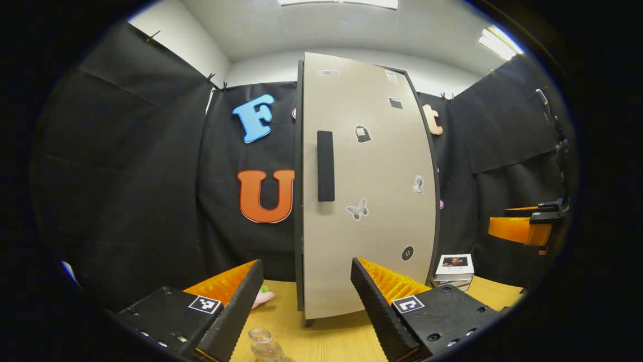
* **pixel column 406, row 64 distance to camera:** 54.6 inches
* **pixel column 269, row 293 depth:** 19.3 inches
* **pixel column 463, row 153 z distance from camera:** 37.6 inches
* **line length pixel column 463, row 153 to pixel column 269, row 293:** 55.8 inches
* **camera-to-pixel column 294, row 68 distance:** 57.3 inches
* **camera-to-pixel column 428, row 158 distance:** 16.9 inches
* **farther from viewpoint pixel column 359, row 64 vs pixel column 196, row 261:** pixel column 196, row 261
